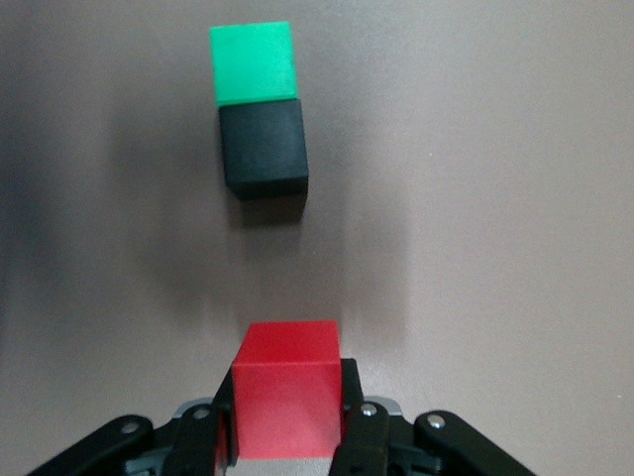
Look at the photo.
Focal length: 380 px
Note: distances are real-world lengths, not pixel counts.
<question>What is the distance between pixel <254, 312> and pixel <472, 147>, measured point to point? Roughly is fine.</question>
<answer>14 centimeters</answer>
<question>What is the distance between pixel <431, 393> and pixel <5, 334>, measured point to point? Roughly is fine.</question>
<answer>21 centimeters</answer>
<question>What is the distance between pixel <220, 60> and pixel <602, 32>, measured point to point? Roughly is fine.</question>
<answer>21 centimeters</answer>
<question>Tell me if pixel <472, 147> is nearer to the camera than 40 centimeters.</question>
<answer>yes</answer>
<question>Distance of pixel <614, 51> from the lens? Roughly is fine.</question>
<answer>21 centimeters</answer>
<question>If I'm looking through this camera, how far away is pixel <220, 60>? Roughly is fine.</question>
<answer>16 centimeters</answer>
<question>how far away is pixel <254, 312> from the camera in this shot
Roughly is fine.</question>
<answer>19 centimeters</answer>
